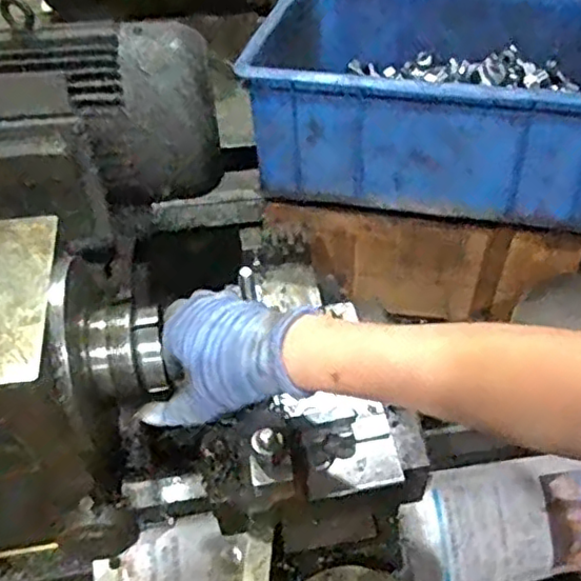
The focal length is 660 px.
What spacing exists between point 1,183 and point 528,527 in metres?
0.605

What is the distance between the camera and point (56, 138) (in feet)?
2.169

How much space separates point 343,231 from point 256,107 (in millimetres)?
167

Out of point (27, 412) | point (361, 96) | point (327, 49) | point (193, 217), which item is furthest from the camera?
point (193, 217)

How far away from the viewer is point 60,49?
71.6 cm

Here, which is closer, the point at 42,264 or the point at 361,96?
the point at 42,264

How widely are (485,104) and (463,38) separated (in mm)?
279

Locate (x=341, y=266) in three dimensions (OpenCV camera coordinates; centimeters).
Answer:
(6.4, -2.7, 78.3)

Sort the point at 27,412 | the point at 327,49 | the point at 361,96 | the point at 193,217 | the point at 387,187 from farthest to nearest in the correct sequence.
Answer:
the point at 193,217 > the point at 327,49 > the point at 387,187 > the point at 361,96 > the point at 27,412

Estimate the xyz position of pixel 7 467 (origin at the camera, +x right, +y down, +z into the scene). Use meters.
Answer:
(-0.197, 0.126, 0.476)

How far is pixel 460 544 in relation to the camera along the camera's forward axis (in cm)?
59.8

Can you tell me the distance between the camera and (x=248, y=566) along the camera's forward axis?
444 millimetres

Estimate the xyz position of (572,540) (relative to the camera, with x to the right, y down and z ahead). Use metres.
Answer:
(0.274, 0.243, 0.598)

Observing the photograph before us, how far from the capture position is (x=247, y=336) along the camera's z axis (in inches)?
16.75

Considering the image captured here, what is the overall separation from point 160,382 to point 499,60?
597 mm

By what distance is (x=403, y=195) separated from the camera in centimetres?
68.5

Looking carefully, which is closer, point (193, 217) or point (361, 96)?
point (361, 96)

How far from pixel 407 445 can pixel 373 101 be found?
0.318m

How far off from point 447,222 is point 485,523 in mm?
313

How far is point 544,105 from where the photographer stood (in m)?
0.581

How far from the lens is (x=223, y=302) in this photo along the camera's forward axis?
447 millimetres

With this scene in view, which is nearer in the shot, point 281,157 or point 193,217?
point 281,157

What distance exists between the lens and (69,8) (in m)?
1.291
